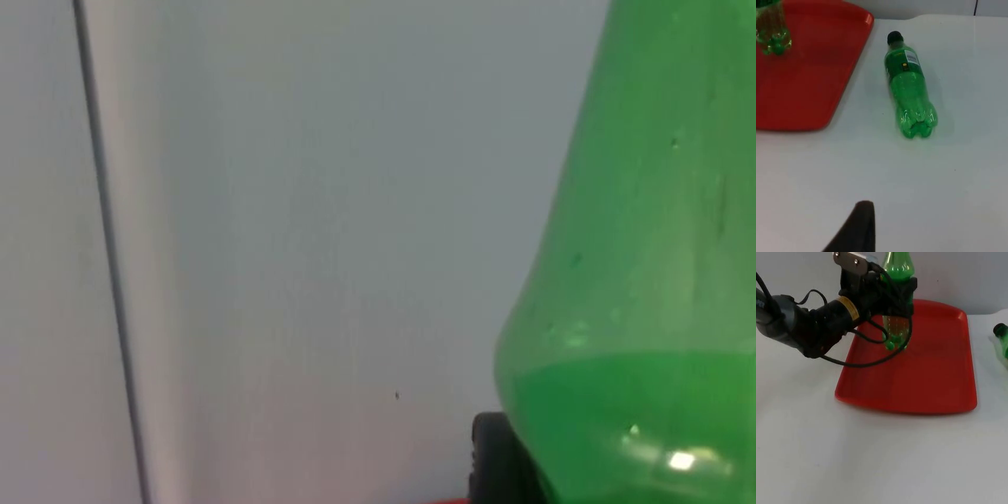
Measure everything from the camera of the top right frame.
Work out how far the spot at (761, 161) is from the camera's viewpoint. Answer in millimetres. 478 mm or so.
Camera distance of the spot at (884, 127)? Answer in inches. 20.1 in or so.
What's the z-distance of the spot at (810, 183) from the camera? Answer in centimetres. Estimated at 44.9 cm.
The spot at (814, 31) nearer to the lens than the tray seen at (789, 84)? No.
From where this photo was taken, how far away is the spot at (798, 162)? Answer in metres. Roughly 0.474 m from the viewpoint.
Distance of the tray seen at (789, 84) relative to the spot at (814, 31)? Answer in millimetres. 165 mm or so.
